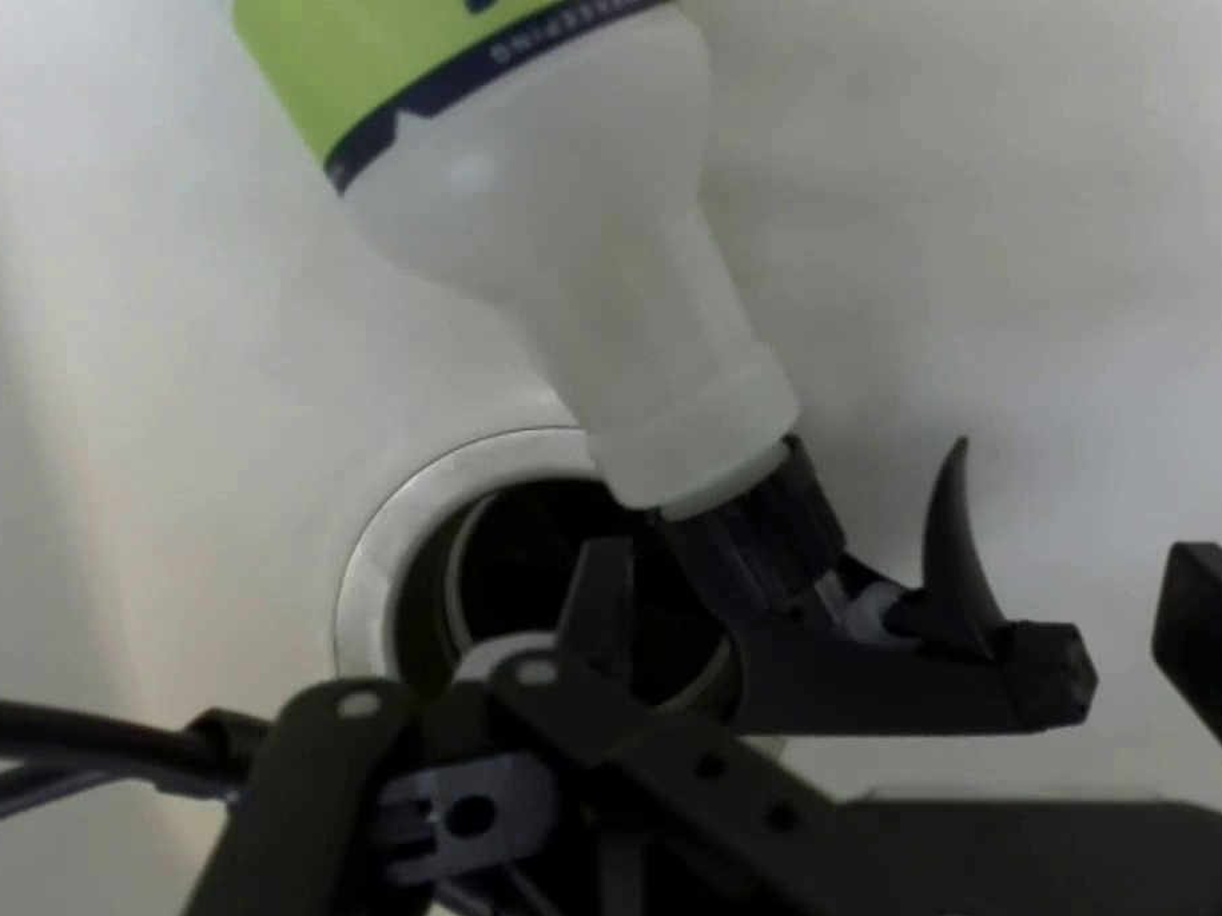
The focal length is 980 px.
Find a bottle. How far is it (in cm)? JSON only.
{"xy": [502, 115], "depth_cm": 14.1}
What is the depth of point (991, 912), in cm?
7.3
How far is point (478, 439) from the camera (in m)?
0.226
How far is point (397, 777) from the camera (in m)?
0.101
